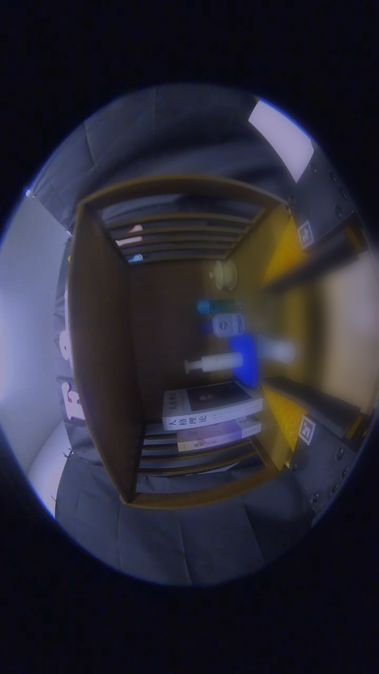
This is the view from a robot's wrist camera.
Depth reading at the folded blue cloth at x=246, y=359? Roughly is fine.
about 409 mm
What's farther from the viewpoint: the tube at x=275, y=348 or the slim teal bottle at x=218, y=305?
the slim teal bottle
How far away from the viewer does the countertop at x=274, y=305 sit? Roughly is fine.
about 304 mm
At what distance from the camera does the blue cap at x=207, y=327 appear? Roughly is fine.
about 440 mm
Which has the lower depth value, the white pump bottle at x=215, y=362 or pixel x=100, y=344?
pixel x=100, y=344
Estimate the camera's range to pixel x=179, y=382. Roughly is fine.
about 548 mm
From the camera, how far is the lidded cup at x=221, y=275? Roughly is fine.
about 445 mm
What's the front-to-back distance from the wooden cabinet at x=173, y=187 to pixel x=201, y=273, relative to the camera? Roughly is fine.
about 360 mm
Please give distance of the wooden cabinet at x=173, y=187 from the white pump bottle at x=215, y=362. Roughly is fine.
about 409 mm
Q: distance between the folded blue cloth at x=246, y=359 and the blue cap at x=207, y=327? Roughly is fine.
about 140 mm
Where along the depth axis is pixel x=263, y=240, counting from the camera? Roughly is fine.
about 299 mm
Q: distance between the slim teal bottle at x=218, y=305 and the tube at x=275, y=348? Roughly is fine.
about 231 mm
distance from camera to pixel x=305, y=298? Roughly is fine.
about 211 mm
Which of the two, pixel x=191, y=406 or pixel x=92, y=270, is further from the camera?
pixel x=191, y=406
